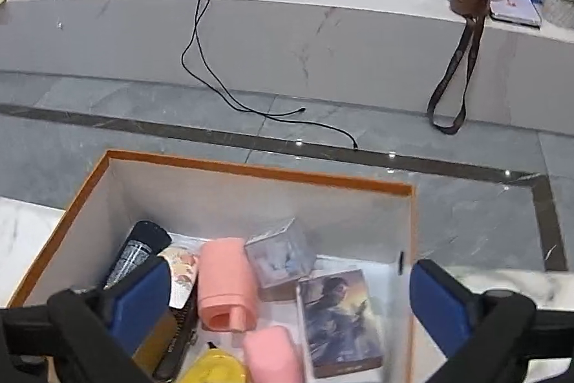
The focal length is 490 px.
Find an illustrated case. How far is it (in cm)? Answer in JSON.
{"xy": [342, 324], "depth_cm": 36.7}
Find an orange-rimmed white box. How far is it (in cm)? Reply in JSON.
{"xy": [262, 171], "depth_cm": 41.3}
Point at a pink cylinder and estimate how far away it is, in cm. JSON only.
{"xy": [225, 288], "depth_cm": 39.1}
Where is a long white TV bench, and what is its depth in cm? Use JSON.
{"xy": [300, 38], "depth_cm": 128.4}
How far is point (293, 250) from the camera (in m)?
0.42
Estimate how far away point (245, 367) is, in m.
0.37
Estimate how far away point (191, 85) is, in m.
1.46
